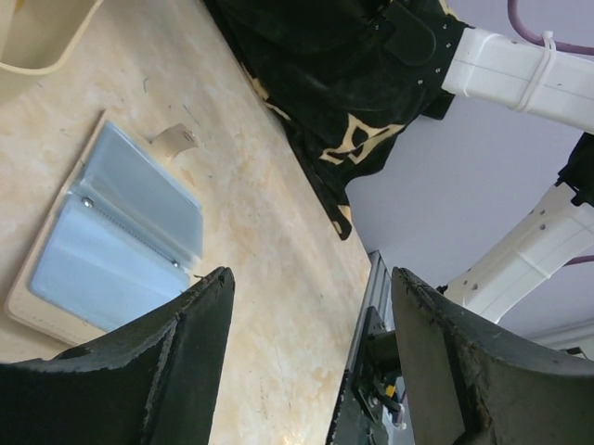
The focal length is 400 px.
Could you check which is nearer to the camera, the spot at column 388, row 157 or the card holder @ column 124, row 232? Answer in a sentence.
The card holder @ column 124, row 232 is the nearer one.
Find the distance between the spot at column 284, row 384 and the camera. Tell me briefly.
35.5 cm from the camera.
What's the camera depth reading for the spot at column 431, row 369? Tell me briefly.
Maybe 9.8 cm.
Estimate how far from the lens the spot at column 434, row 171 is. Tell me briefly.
Maybe 77.7 cm.
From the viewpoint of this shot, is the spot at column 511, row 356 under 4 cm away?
Nope
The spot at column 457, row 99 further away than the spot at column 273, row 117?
Yep
